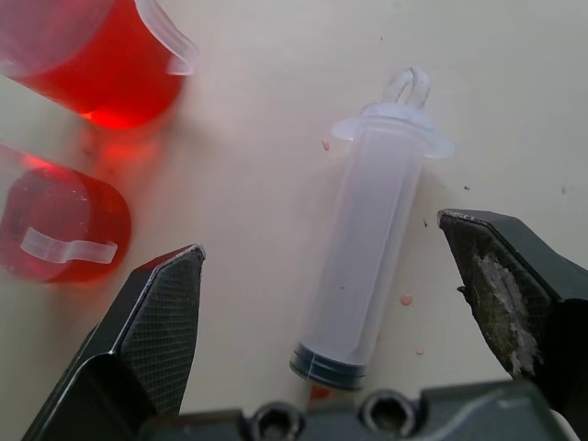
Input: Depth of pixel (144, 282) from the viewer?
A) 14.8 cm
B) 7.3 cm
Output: B
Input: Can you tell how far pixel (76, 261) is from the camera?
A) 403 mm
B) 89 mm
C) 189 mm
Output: C
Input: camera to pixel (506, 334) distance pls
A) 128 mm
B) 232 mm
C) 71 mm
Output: C
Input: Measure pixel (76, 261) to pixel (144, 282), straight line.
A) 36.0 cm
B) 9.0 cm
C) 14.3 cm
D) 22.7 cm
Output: C
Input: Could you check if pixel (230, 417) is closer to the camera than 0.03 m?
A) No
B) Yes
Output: A
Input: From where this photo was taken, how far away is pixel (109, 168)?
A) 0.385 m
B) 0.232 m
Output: B
